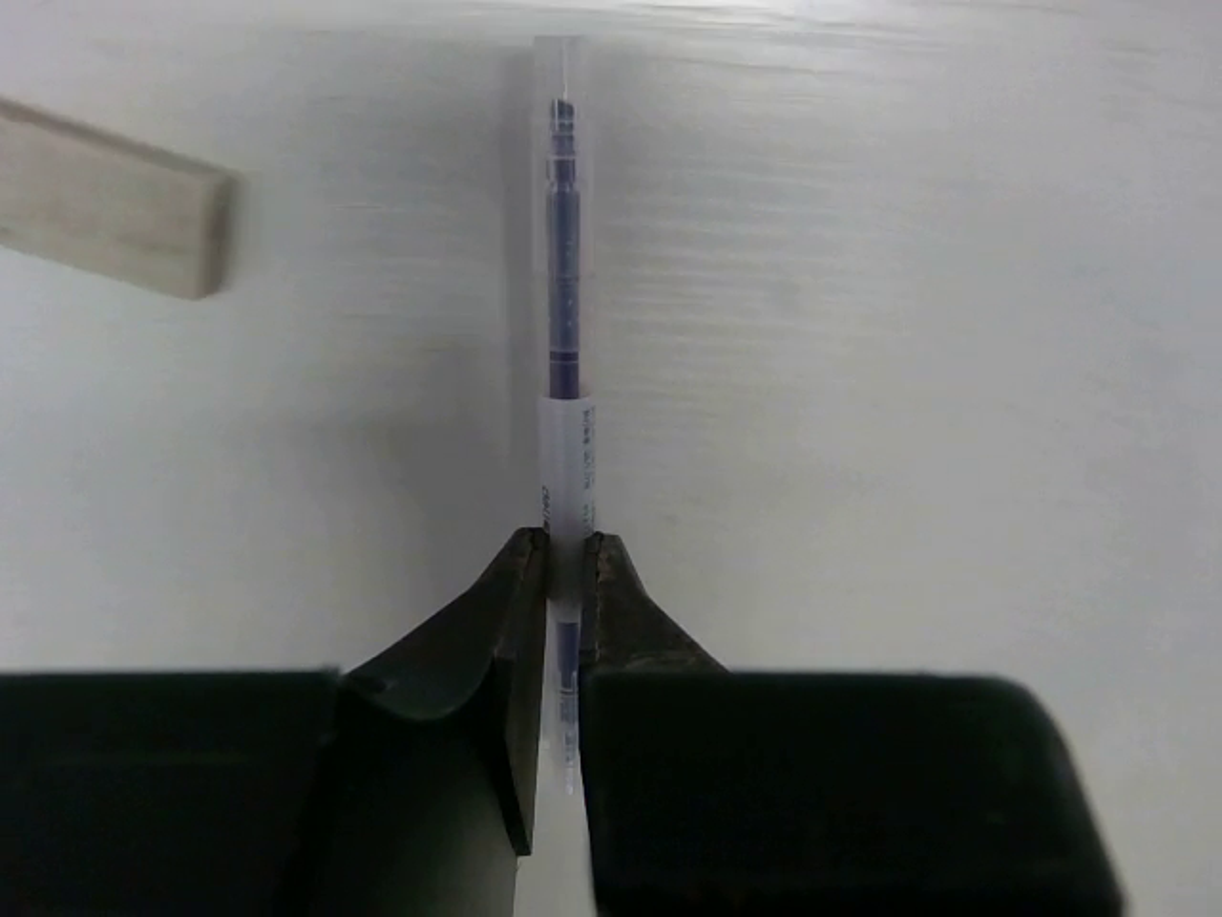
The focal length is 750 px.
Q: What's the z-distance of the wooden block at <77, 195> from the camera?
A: ~11.6 centimeters
